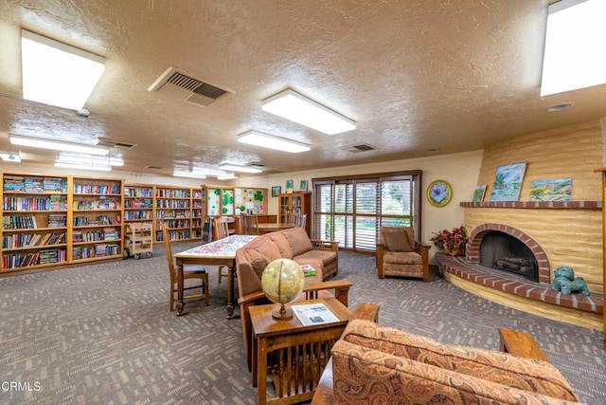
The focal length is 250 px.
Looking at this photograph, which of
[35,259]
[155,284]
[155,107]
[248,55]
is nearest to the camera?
[248,55]

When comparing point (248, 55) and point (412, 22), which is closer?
point (412, 22)

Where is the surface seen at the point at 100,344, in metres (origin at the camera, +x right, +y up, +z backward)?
(-1.92, -1.35, -2.33)

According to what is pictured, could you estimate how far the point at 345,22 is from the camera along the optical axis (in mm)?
1339

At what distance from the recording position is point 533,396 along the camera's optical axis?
0.58 metres

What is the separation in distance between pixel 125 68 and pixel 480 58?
252 centimetres

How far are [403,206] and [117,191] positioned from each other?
22.5 ft

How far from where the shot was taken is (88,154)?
5.00 m

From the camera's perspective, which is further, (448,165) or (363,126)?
(448,165)

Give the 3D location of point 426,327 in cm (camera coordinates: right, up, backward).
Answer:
(132, -134, -262)

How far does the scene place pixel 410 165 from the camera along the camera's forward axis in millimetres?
5637

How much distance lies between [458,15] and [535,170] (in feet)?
10.8

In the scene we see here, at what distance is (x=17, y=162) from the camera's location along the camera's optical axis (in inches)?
259

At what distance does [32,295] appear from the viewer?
11.6 ft

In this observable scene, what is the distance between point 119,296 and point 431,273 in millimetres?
5224

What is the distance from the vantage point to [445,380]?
2.09 feet

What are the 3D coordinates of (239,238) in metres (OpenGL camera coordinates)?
(-1.11, -0.62, -4.25)

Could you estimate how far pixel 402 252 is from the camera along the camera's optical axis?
177 inches

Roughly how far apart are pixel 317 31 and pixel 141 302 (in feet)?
12.3

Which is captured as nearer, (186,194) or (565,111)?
(565,111)

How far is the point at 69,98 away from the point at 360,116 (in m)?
2.73

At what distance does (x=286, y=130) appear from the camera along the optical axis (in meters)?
3.31

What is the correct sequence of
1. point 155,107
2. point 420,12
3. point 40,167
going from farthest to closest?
point 40,167, point 155,107, point 420,12
